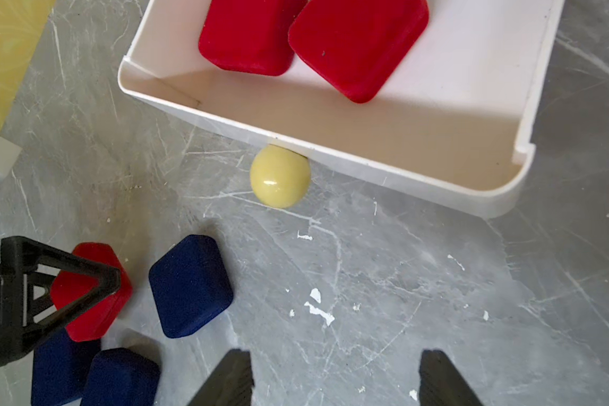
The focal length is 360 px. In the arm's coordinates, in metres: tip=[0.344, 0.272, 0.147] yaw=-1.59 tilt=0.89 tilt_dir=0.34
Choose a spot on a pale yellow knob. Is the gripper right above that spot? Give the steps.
Pale yellow knob: at (280, 170)
Going straight down, the gripper lands at: (423, 334)
Gap right in the picture ≈ -0.039 m
Gap up in the picture ≈ 0.068 m
Picture right, in the arm's axes = (cos(yaw), sin(yaw)) = (cos(-1.59), sin(-1.59)) = (-0.019, -1.000)
Picture up, in the arm's axes = (-sin(yaw), cos(yaw)) = (1.000, -0.019)
Move = gap right × picture right + gap up × picture up = -0.039 × (-0.019, -1.000) + 0.068 × (1.000, -0.019) = (0.069, 0.038) m
Target = tip + move = (0.344, 0.272) + (0.069, 0.038) = (0.413, 0.310) m
Distance to move = √(0.069² + 0.038²) = 0.079 m
Lined up (within 0.02 m)? 0.079 ≥ 0.02, so no
